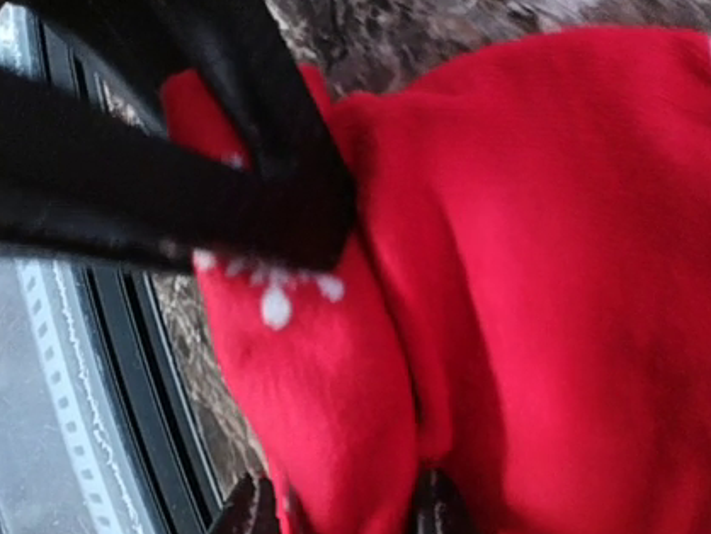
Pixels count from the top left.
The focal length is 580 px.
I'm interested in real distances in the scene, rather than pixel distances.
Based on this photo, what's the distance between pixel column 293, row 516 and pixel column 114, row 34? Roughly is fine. 7 centimeters
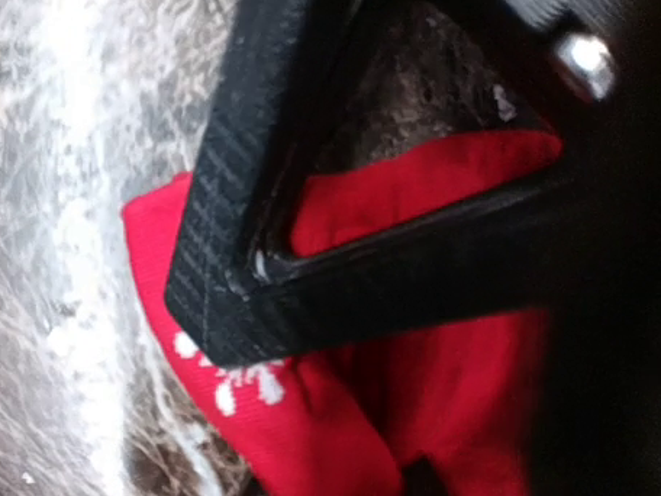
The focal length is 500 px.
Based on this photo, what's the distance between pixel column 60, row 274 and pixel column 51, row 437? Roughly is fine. 3 centimeters
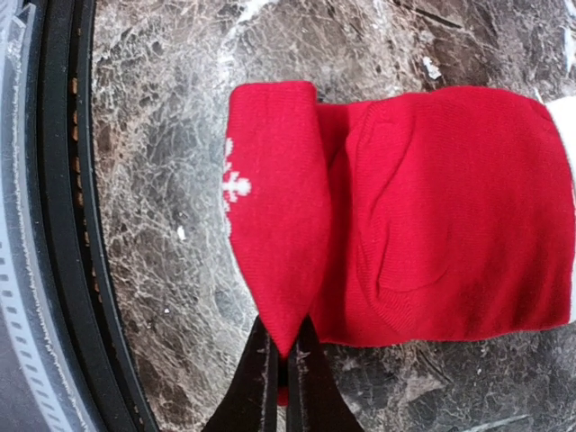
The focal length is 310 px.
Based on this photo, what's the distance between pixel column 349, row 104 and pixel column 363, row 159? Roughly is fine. 2 centimeters
